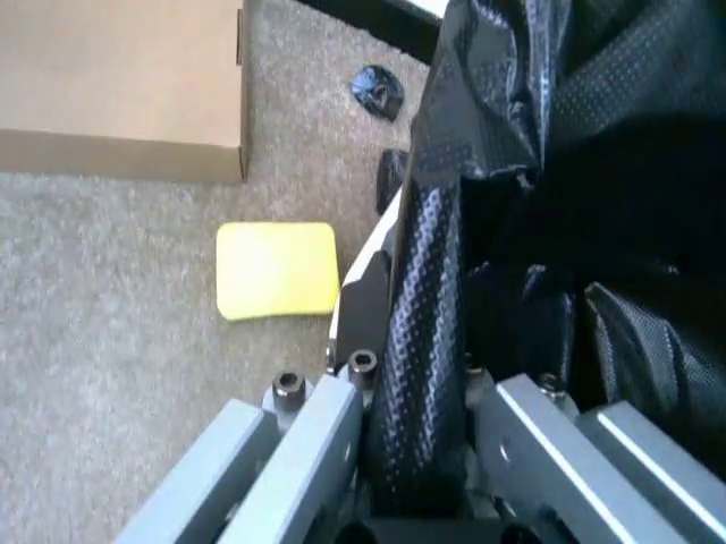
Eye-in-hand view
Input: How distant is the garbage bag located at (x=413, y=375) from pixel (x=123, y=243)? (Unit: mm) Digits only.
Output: 341
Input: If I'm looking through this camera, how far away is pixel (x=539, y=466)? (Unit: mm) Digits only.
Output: 70
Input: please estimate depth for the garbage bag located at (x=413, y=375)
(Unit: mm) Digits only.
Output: 87
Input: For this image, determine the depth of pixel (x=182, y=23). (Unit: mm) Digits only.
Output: 343
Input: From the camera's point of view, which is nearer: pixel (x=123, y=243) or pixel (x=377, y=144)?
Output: pixel (x=123, y=243)
